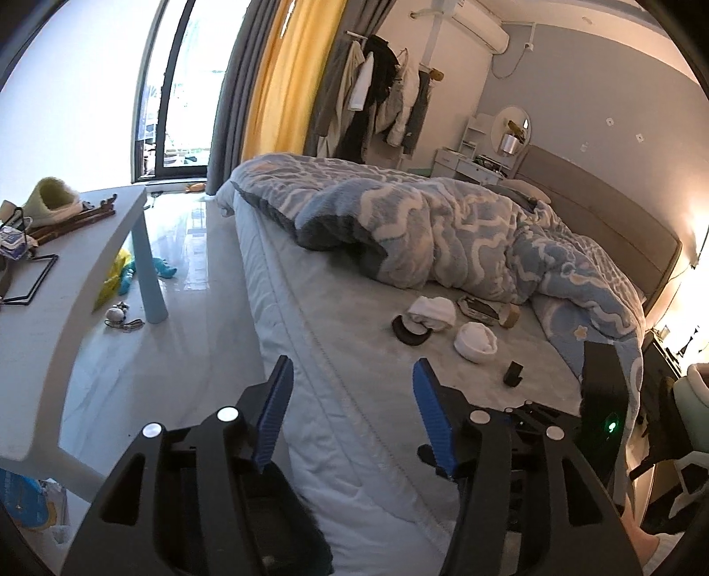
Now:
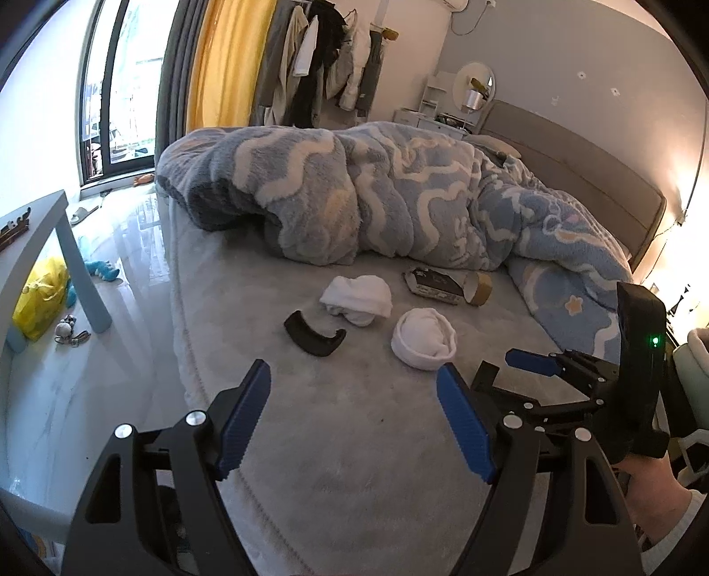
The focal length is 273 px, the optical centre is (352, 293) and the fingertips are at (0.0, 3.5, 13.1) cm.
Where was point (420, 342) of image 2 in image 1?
[475, 342]
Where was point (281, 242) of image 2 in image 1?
[382, 267]
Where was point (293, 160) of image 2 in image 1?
[400, 212]
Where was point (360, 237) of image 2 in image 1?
[431, 270]
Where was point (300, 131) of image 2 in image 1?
[401, 189]
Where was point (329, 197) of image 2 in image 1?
[420, 241]
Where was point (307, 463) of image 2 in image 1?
[405, 416]
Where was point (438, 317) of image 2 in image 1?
[485, 329]
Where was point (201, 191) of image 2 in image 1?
[325, 220]
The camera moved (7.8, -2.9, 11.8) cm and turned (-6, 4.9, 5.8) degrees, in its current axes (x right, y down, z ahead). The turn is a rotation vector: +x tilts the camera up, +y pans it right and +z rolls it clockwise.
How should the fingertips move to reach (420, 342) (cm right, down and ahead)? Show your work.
Match in image 1: (475, 342)
Lens distortion: small
Without the rotation = (475, 342) rotated by (6, -4.9, -5.8) degrees = (449, 301)
Disparity in y = 301 - 342 = -41 px
Pixels from centre = 301 - 293 = 8 px
Depth = (focal length * move down - pixels from centre * move ahead) / disparity = (273 * (-2.9) - 8 * 11.8) / (-41) = (-791.7 - 94.4) / (-41) = -886.1 / (-41) = 21.6 cm
Right of the camera ≈ 5.5 cm
Down from the camera ≈ 4.0 cm
Offset = (right, down, depth) - fingertips = (5.5, 4.0, 21.6) - (0.0, 3.5, 13.1) = (5.5, 0.5, 8.5) cm
If I closed now, would that point be between the fingertips? no
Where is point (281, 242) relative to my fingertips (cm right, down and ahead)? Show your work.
Match in image 1: (382, 267)
Lens distortion: small
Without the rotation = (382, 267) rotated by (6, -4.9, -5.8) degrees = (355, 236)
Disparity in x = 355 - 281 = 74 px
Pixels from centre = 355 - 352 = 3 px
Depth = (focal length * move right - pixels from centre * move ahead) / disparity = (273 * 7.8 - 3 * 11.8) / 74 = (2129.4 - 35.4) / 74 = 2094 / 74 = 28.3 cm
Right of the camera ≈ -7.6 cm
Down from the camera ≈ -5.5 cm
Offset = (right, down, depth) - fingertips = (-7.6, -5.5, 28.3) - (0.0, 3.5, 13.1) = (-7.6, -9.0, 15.2) cm
If I closed now, would that point be between the fingertips? no
